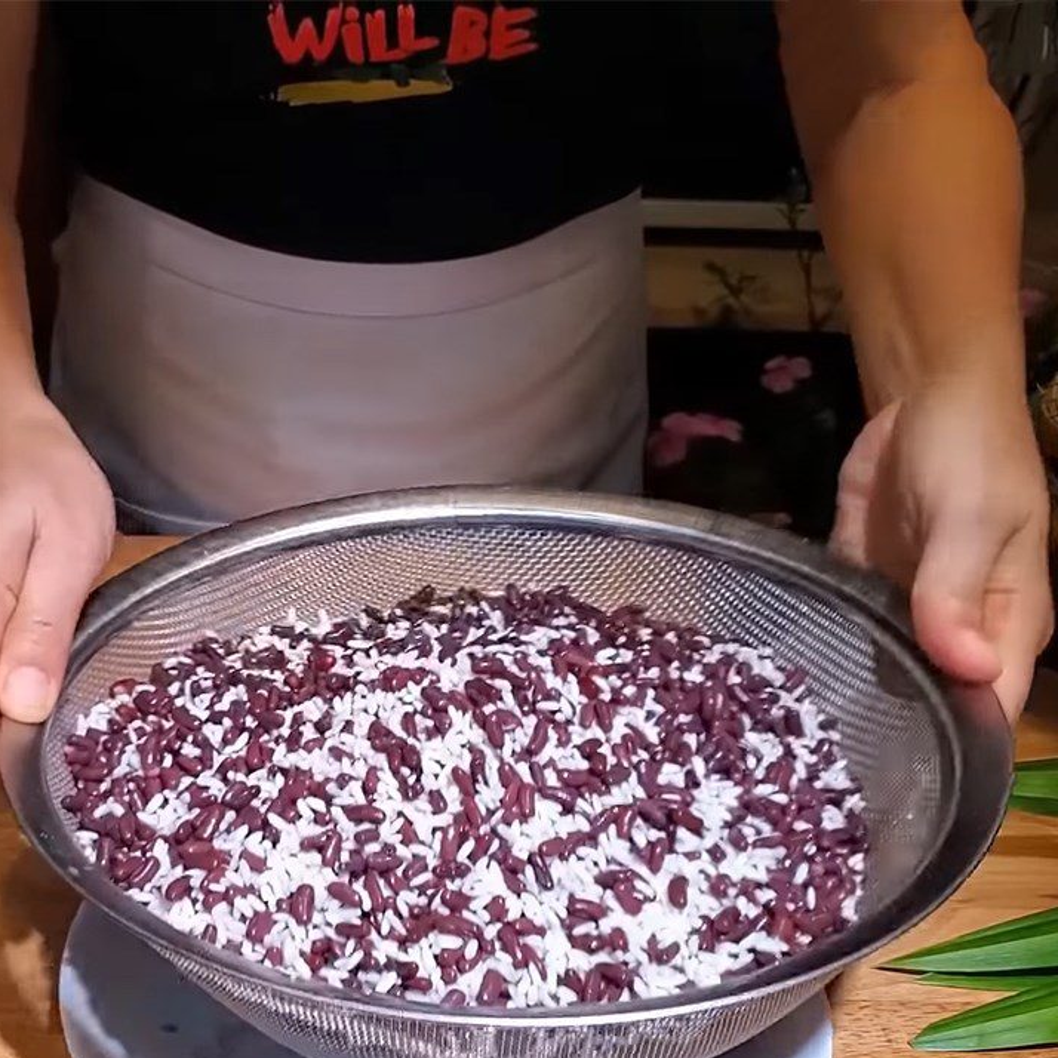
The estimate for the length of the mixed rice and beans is 29.7 cm.
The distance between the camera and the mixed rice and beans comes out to 83.5 cm.
